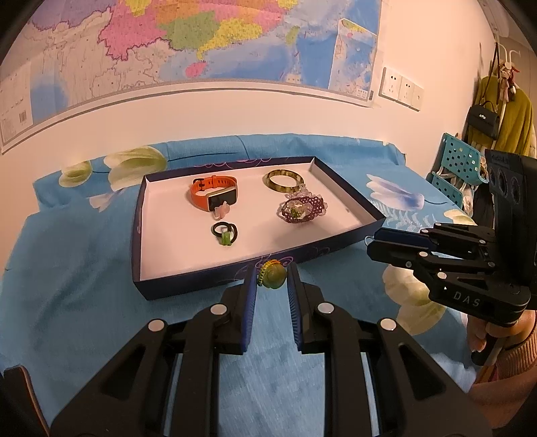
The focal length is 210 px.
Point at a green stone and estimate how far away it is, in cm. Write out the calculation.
Pixel: (275, 276)
Endpoints: (272, 288), (277, 263)
Size in the image = sqrt((277 - 272)**2 + (288 - 263)**2) = 25 px
Actual size ~ 1.5 cm
Distance = focal length * actual size / size in the image = 210 * 1.5 / 25 = 12.6 cm
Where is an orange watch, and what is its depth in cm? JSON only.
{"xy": [207, 202], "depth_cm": 24.5}
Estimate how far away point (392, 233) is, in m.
0.159
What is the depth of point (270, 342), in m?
0.146
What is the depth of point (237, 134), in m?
0.375
